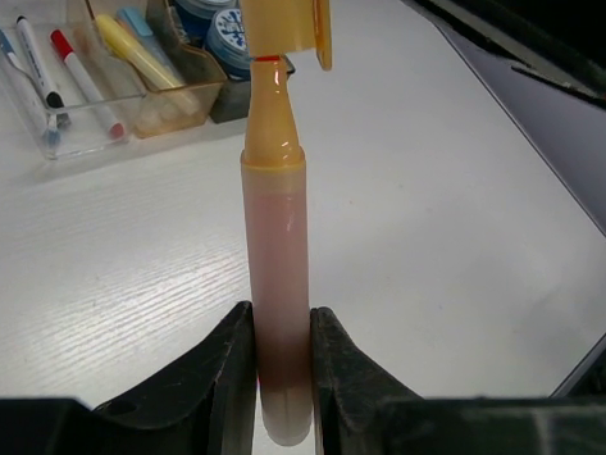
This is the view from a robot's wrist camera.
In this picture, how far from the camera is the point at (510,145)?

roughly 74.5cm

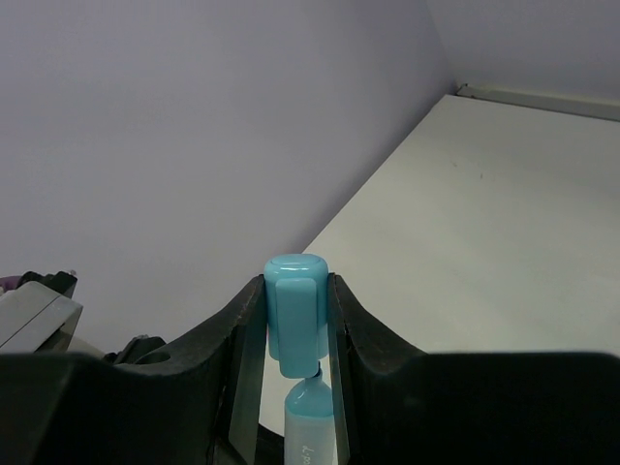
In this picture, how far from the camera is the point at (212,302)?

roughly 64.8cm

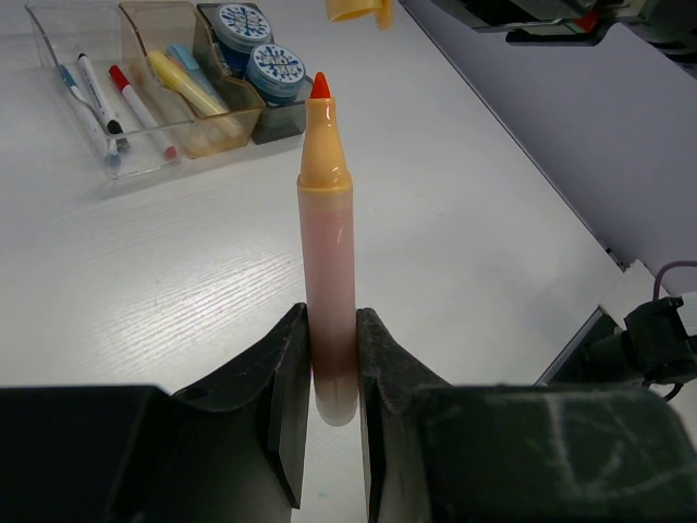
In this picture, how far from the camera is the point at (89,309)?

roughly 34.1cm

